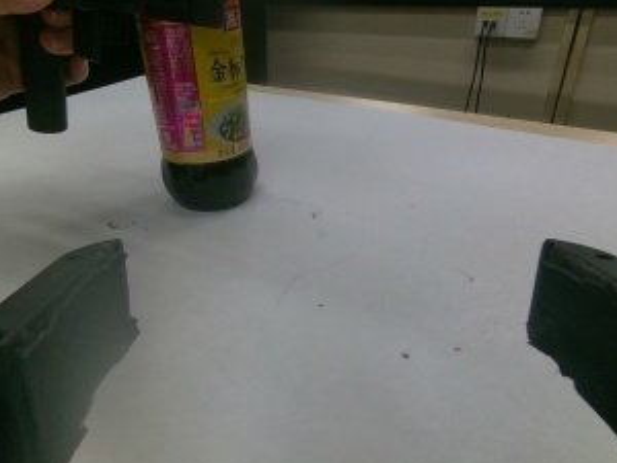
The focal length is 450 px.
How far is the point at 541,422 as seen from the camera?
0.158 meters

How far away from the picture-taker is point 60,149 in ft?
1.334

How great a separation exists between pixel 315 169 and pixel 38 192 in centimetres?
21.2

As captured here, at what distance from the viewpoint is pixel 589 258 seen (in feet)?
0.279

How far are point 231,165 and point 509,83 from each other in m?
1.367

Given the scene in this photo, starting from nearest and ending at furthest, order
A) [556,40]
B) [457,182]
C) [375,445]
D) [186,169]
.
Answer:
1. [375,445]
2. [186,169]
3. [457,182]
4. [556,40]

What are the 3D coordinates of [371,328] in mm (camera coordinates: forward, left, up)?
(200, -27, -43)

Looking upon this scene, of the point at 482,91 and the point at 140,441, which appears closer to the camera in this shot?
the point at 140,441

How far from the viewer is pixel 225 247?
10.11 inches

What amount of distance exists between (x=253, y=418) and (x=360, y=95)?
1.591 m

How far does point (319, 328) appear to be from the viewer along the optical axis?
200 mm

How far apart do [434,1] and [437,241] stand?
96.6cm

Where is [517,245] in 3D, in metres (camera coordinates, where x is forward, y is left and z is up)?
(0.252, -0.115, -0.008)

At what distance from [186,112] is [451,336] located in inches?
7.30

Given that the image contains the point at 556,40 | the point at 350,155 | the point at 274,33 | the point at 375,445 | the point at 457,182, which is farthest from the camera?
the point at 274,33

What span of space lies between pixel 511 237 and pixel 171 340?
0.192m

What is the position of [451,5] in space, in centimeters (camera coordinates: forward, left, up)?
(102.1, -32.2, 51.3)

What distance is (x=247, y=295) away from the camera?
0.220 metres

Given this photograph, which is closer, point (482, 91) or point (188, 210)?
point (188, 210)

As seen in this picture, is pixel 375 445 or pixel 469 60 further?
pixel 469 60

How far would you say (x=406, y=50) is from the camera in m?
1.485

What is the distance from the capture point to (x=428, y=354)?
18.5cm

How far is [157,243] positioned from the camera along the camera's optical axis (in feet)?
0.858
